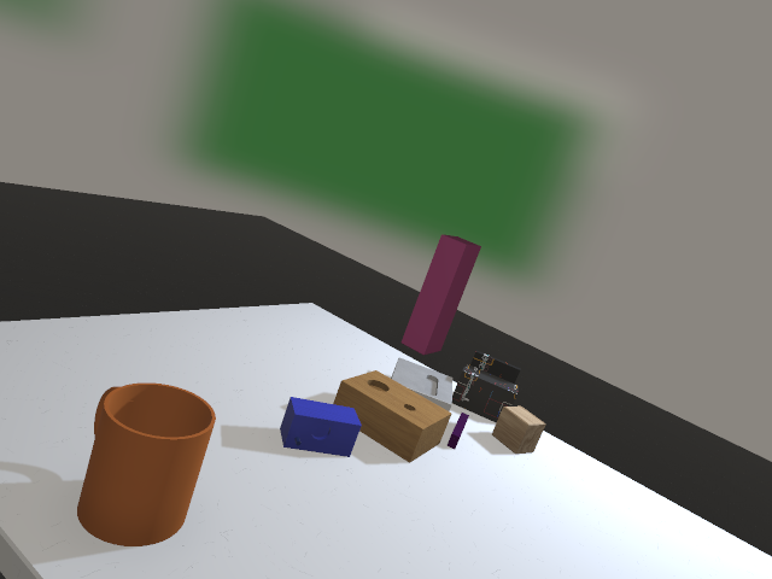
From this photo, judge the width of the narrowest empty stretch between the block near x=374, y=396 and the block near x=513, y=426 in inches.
5

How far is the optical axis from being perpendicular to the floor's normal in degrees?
12

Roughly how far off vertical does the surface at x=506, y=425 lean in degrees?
0

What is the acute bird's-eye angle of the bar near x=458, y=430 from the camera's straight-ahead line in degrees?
13

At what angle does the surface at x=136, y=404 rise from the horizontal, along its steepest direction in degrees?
90

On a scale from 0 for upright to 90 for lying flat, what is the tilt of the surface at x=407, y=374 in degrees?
90

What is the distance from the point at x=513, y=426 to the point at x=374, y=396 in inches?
9

